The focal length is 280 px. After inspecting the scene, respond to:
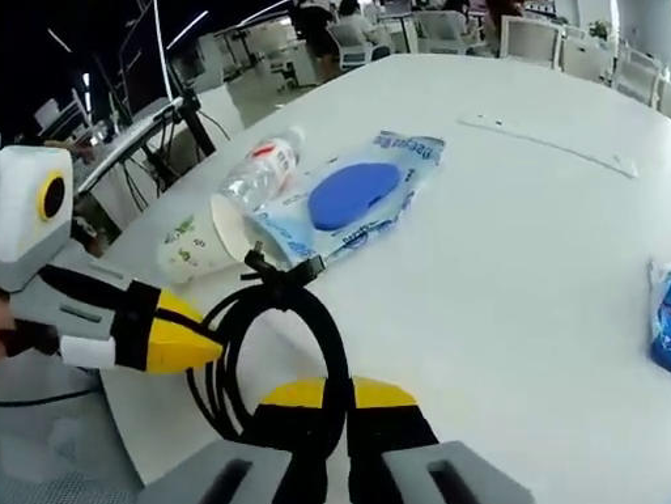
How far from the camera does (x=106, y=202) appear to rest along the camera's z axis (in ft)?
4.123

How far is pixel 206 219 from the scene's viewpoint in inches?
8.92

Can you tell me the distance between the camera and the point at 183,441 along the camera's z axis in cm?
15.1

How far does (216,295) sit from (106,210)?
5.607 ft

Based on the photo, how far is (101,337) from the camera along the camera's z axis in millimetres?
93

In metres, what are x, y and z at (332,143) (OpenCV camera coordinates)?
(-0.004, -0.162, 0.389)

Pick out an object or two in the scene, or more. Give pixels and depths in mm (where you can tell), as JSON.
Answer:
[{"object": "white table", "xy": [527, 236], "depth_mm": 195}, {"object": "cable", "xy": [272, 341]}]

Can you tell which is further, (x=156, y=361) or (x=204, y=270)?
(x=204, y=270)

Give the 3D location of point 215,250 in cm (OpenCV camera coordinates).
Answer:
(-10.6, -0.1, 22.9)

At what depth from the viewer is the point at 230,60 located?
381.0cm

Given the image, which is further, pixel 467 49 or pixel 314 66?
pixel 314 66

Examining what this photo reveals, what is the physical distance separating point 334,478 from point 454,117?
460mm

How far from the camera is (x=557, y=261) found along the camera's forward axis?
0.560ft

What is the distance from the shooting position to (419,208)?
0.822 ft

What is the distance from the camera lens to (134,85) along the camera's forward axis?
45.5 centimetres

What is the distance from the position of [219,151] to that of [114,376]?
1.571 feet

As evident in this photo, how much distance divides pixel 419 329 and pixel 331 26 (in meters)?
3.070

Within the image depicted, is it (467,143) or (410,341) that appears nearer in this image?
(410,341)
